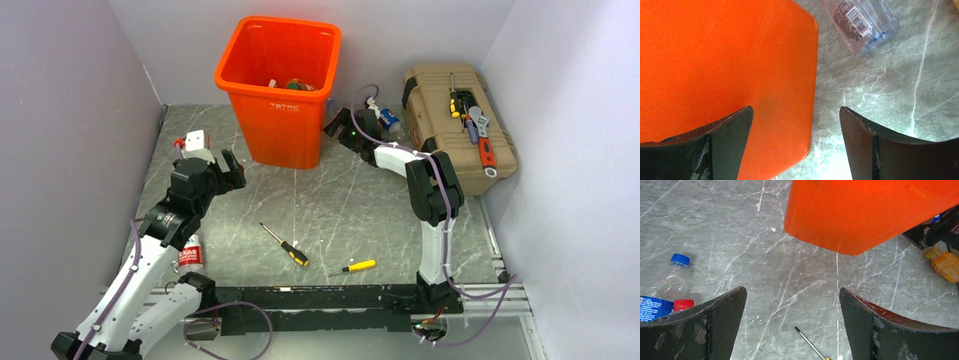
hey which is further back, the blue-capped bottle located at column 675, row 277 or the orange bottle located at column 944, row 264
Answer: orange bottle
how far away is the point at column 670, row 302 from the blue-capped bottle located at column 675, row 277
Measure in cm. No need to be exact.
Answer: 6
The point at column 670, row 302 — depth (cm)? No need to be exact.
Answer: 29
Depth of the point at column 707, row 273 minus depth of the red cap located at column 683, row 304 (cm)? No need to be exact.
Answer: 7
how far between the orange bottle located at column 944, row 264 and the red cap located at column 683, row 304
Measure in cm. No need to be exact.
Answer: 68
What's the camera-distance offset of the point at column 672, row 196 beyond the point at column 675, row 353 (cm)? No need to be exact.
Answer: 32
